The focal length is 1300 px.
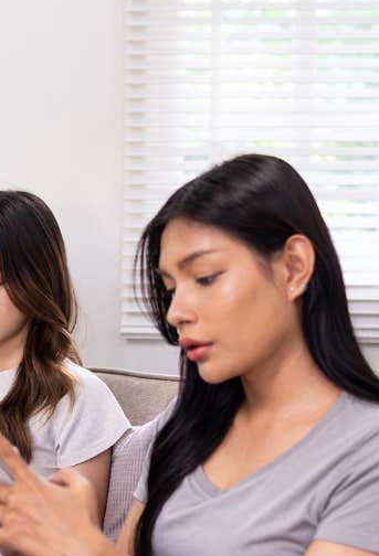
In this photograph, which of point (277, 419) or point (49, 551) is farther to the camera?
point (277, 419)

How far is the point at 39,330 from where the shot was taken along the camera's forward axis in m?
2.09

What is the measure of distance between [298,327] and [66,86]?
1.55 metres

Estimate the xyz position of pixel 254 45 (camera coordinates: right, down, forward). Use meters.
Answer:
(0.14, -0.50, 2.93)

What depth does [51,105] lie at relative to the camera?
2.95m

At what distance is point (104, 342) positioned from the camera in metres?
2.95

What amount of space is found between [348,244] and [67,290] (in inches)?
37.9

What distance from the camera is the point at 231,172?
1.51 metres

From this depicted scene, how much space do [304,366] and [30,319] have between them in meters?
0.68

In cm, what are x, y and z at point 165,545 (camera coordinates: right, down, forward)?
(-3, 32, 152)

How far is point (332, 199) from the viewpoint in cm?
293

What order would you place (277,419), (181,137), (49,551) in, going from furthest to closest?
(181,137) → (277,419) → (49,551)

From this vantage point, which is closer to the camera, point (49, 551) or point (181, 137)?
point (49, 551)

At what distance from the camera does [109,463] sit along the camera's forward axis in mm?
2027

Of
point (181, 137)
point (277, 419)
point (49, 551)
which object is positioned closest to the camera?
point (49, 551)

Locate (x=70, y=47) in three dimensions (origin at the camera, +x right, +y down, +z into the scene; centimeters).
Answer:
(-27, -51, 295)

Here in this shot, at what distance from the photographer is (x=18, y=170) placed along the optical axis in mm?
2956

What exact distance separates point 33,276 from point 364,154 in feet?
3.56

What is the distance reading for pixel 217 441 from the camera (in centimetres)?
160

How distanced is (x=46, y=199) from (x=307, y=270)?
1.53 meters

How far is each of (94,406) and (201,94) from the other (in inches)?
42.9

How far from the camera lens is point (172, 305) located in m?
1.51
